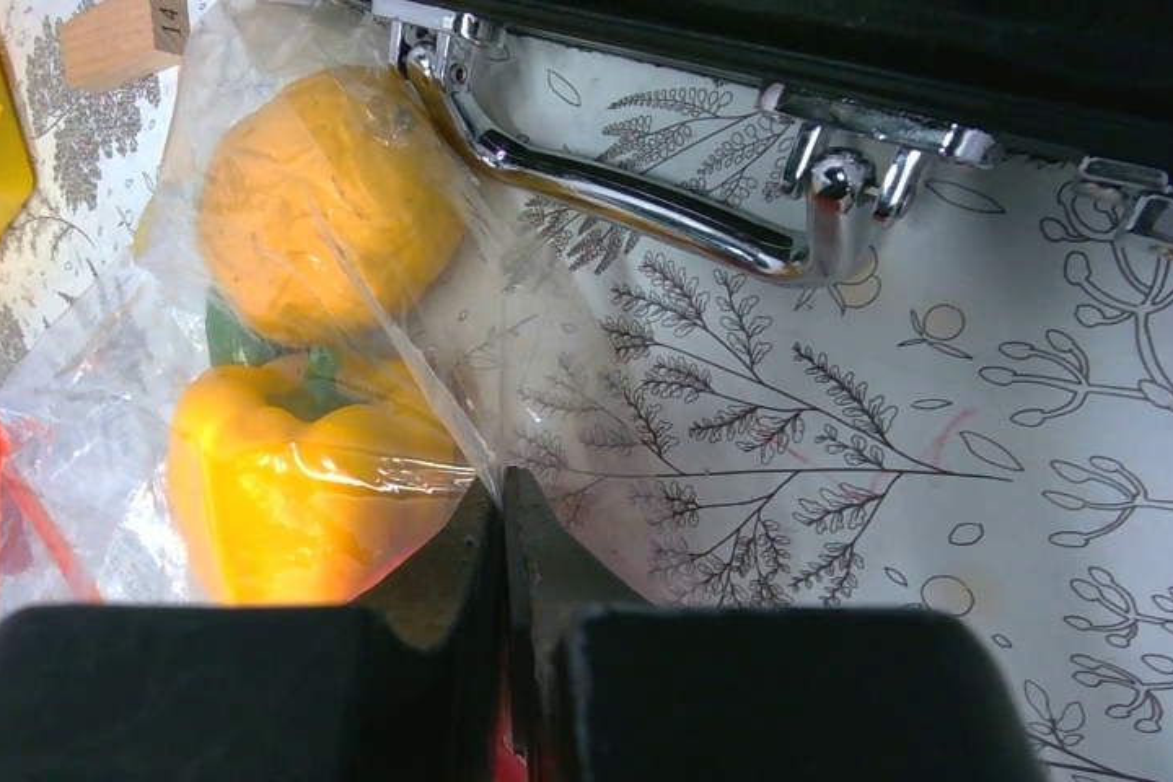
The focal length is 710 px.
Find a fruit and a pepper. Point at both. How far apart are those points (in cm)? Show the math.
Fruit: pixel (333, 175), depth ≈ 16.5 cm
Pepper: pixel (318, 479), depth ≈ 15.9 cm
Offset across the image ≈ 7.1 cm
Depth offset = 16.5 - 15.9 = 0.6 cm
Distance = sqrt(offset across the image^2 + depth offset^2) = sqrt(7.1^2 + 0.6^2) = 7.1 cm
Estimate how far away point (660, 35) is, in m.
0.12
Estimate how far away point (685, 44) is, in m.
0.12
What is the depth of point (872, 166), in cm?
10.8
